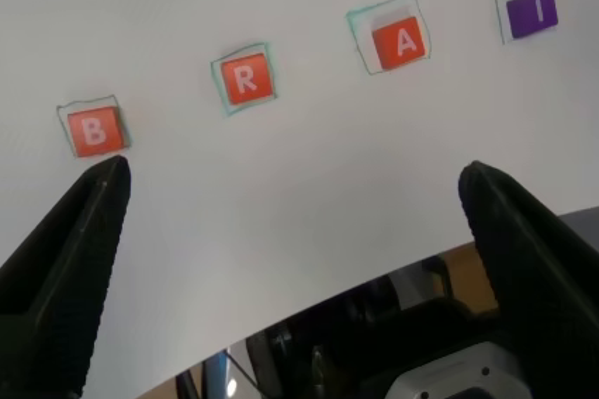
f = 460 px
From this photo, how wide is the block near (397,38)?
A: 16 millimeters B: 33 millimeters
B: 33 millimeters

